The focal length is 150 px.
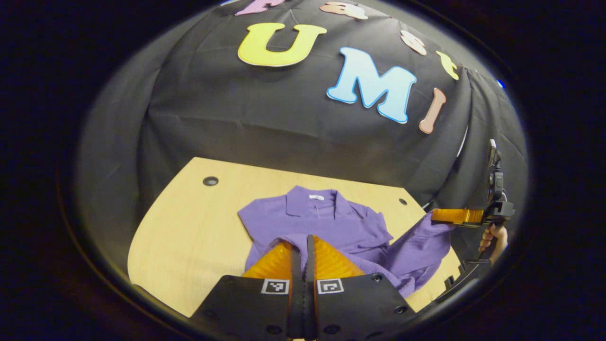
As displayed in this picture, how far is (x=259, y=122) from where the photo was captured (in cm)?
58.9

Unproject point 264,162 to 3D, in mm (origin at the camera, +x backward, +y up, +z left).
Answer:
(-685, 59, 177)

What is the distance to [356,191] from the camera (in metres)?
0.672

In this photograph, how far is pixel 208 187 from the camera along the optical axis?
454 millimetres

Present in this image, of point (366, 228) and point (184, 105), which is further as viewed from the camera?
point (184, 105)

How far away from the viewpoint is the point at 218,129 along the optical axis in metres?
0.593

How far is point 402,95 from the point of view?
50.4cm

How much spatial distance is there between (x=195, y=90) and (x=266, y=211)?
70.5cm

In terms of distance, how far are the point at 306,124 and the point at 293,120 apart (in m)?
0.057

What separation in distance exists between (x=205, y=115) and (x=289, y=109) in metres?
0.401

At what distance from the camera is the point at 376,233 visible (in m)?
0.389

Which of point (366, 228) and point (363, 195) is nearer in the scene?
point (366, 228)

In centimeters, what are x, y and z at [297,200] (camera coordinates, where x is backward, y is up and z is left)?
(-50.9, -10.4, 1.9)

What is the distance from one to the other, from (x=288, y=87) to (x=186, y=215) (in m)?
0.627

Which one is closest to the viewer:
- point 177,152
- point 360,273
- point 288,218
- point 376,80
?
point 360,273

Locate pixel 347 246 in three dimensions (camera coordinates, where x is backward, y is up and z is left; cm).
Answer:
(-34.7, -21.9, -12.0)

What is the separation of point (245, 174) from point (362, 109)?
1.887 feet

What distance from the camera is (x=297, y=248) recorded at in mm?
116

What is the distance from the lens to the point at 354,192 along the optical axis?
0.651 meters

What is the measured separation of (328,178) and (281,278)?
65.9cm

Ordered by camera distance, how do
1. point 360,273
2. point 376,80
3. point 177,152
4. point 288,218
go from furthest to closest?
point 177,152, point 376,80, point 288,218, point 360,273

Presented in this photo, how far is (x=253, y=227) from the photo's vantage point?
347mm

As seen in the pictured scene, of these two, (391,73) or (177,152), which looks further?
(177,152)
